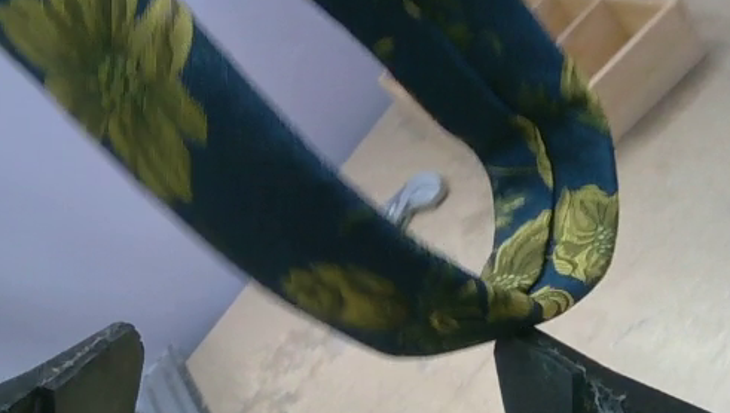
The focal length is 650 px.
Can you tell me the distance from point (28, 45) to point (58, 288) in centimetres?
72.5

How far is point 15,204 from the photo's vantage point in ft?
2.285

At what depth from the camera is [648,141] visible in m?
0.489

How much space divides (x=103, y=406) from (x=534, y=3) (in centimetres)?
59.3

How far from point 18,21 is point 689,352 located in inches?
14.69

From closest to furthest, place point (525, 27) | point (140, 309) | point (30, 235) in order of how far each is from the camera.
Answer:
1. point (525, 27)
2. point (30, 235)
3. point (140, 309)

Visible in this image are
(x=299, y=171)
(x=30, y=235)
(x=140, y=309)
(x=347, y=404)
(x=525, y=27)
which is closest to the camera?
(x=299, y=171)

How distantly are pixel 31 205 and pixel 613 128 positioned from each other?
59.7cm

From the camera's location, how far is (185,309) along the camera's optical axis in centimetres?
80.0

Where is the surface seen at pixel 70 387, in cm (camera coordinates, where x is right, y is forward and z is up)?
(-4.9, 10.3, -3.0)

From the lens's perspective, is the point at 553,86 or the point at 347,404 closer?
the point at 553,86

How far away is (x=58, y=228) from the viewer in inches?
28.36

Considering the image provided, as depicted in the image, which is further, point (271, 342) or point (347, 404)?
point (271, 342)

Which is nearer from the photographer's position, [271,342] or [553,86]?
[553,86]

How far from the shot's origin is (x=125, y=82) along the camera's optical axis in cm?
9.3

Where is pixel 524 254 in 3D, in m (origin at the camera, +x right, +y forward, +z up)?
(0.033, 0.136, -0.010)

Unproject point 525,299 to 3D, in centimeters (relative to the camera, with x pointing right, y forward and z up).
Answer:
(3.1, 12.5, -1.8)

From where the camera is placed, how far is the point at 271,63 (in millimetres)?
794

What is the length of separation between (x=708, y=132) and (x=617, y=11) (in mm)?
144

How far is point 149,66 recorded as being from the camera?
0.306ft

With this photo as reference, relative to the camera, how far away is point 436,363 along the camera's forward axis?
0.485m

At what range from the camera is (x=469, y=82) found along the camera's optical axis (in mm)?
137

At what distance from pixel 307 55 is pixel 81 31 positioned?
2.413 feet
